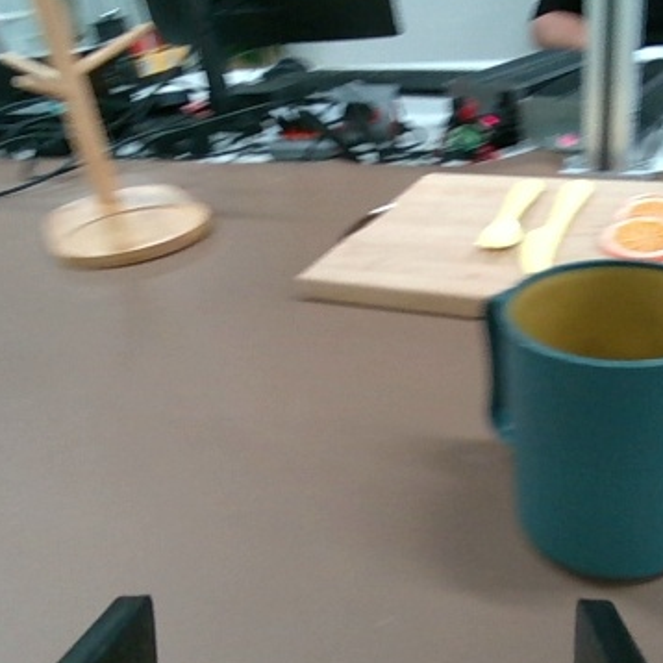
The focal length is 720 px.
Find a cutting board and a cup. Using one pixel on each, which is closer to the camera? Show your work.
Cutting board: at (413, 260), depth ≈ 50.8 cm
Cup: at (602, 519), depth ≈ 25.6 cm
Comparison: 25.6 < 50.8
Closer to the camera: cup
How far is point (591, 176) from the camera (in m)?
0.66
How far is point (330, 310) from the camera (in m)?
0.49
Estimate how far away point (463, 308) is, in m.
0.46
